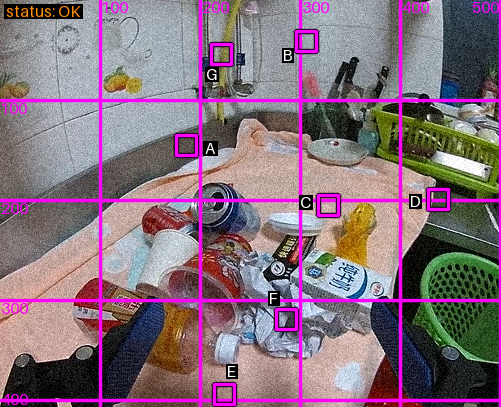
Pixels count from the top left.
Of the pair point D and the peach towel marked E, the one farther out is point D.
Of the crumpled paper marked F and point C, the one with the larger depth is point C.
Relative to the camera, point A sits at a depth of 64cm.
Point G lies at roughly 66cm from the camera.
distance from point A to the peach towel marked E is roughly 57cm
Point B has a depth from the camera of 75cm.
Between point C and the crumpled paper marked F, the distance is 31cm.
